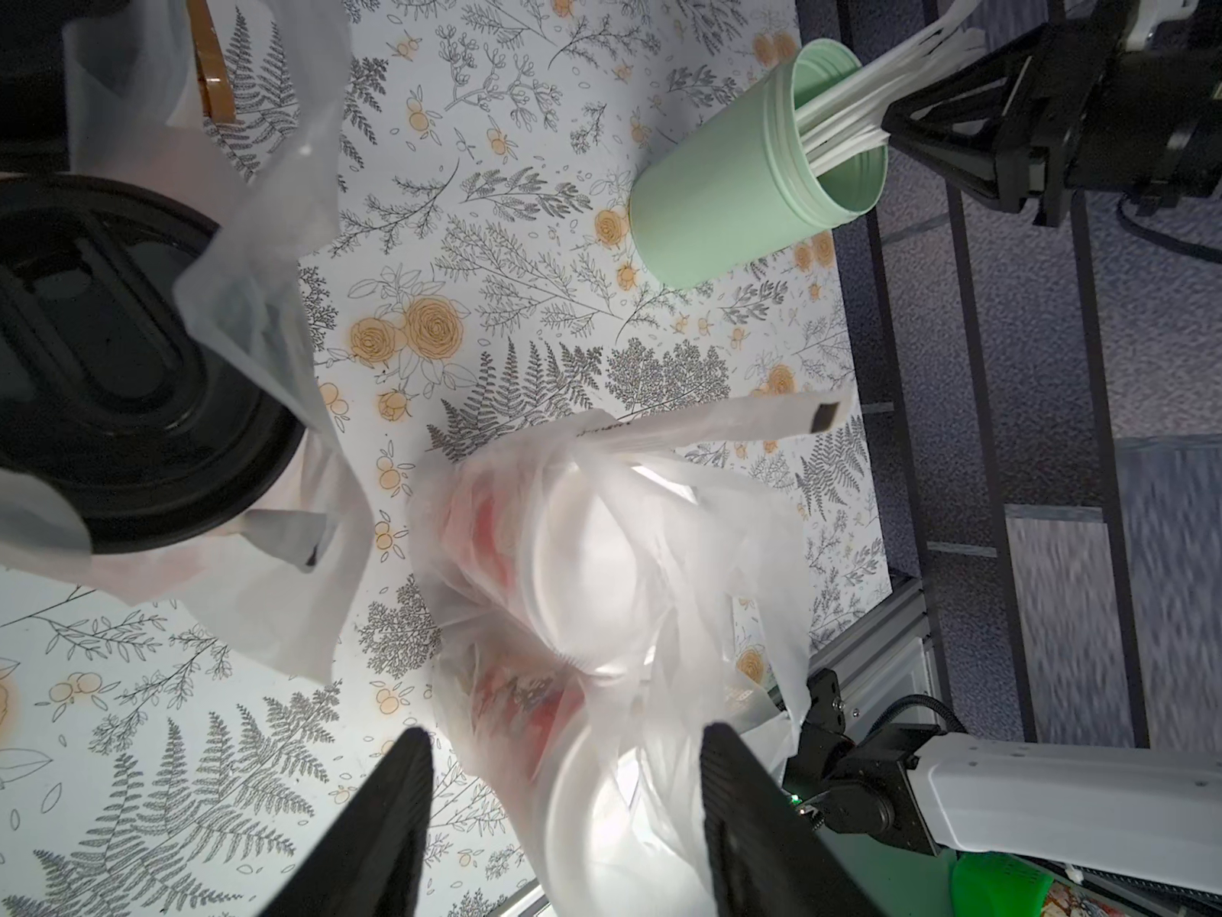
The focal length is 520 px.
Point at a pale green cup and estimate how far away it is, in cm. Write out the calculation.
Pixel: (732, 199)
Edge pixels: (717, 115), (807, 237)
Span in pixels = √((807 − 717)² + (237 − 115)²) = 152 px
Actual span ≈ 9.6 cm
Depth = focal length × actual span ÷ span in pixels = 520 × 9.6 ÷ 152 = 32.8 cm
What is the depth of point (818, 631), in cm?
55.2
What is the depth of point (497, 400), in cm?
36.9
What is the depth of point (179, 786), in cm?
26.9
